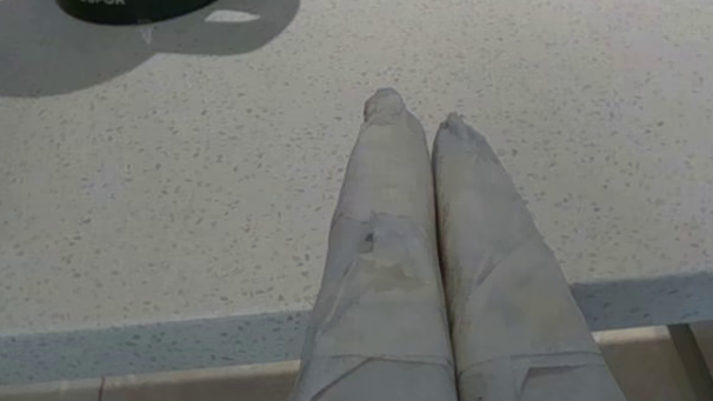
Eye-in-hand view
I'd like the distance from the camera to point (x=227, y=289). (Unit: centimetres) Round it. It's about 31 centimetres away.
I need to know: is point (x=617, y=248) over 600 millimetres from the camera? No.
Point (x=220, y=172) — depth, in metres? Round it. Looks like 0.36 metres.
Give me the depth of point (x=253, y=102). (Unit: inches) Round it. Depth: 16 inches.
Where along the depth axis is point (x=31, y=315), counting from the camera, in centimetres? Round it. Estimated at 31 centimetres.
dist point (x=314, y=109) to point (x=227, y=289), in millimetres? Best guess: 120 millimetres.
